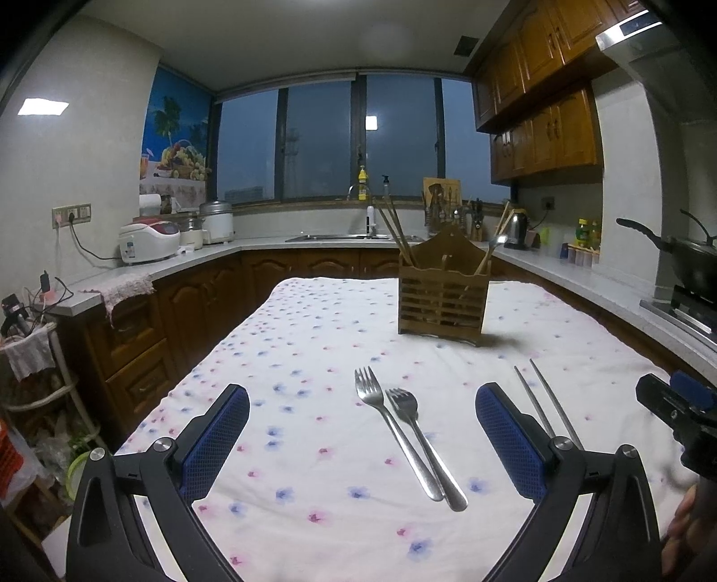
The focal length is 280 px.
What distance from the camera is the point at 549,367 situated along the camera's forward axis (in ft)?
1.113

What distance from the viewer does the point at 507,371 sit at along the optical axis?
342mm

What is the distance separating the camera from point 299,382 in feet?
1.083

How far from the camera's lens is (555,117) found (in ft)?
2.854

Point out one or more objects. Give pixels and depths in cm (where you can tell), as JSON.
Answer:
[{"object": "wooden utensil holder", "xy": [442, 298], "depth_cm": 42.8}, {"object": "rice cooker", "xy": [148, 241], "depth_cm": 98.5}, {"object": "cluttered rack", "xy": [27, 357]}, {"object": "table", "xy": [314, 340], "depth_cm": 44.4}]

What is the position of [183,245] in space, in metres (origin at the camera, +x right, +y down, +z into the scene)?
(-1.048, -0.360, 1.329)

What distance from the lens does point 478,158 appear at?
74.42 inches

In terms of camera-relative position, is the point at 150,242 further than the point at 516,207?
No

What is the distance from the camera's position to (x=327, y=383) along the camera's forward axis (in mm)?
328

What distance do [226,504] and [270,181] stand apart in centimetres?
235.6

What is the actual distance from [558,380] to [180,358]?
1265 mm

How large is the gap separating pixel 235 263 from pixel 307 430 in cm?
144.5

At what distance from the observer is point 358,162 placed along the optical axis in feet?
6.474

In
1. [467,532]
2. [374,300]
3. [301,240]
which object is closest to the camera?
[467,532]

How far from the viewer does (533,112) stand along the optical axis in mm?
1055

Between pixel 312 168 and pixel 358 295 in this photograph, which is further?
pixel 312 168

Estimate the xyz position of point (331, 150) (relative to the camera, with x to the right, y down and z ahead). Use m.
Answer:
(-0.253, -1.263, 1.965)

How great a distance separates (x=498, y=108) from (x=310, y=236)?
1.601 m
